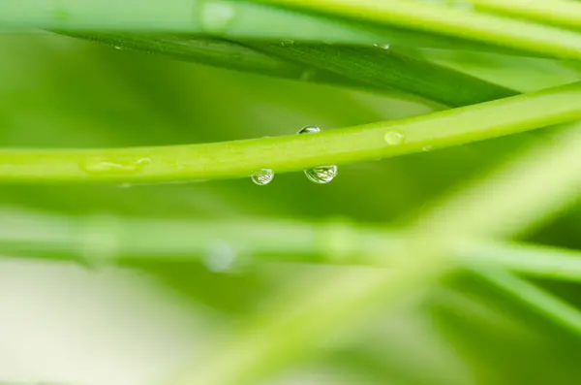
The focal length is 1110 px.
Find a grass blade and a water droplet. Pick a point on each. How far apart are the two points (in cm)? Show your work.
Grass blade: at (393, 72), depth ≈ 10.3 cm
Water droplet: at (114, 166), depth ≈ 9.3 cm
Offset in the image plane ≈ 2.6 cm
Depth offset = 10.3 - 9.3 = 1.0 cm
Straight-line distance = sqrt(offset in the image plane^2 + depth offset^2) = sqrt(2.6^2 + 1.0^2) = 2.8 cm
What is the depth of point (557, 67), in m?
0.113
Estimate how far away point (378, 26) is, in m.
0.095
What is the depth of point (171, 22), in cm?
9.2
